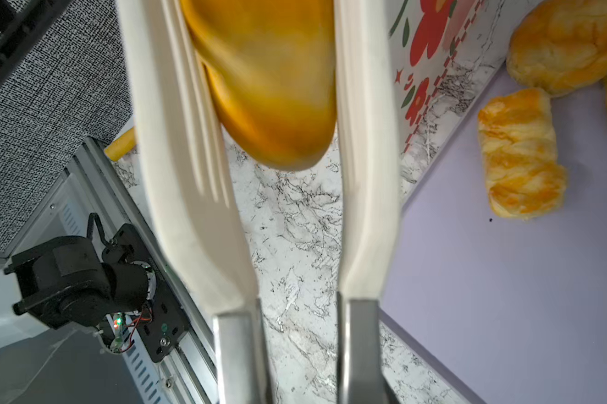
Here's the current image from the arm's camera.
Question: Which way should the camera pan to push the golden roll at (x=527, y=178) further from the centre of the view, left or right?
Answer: left

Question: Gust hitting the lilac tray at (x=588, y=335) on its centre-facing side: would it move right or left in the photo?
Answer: right

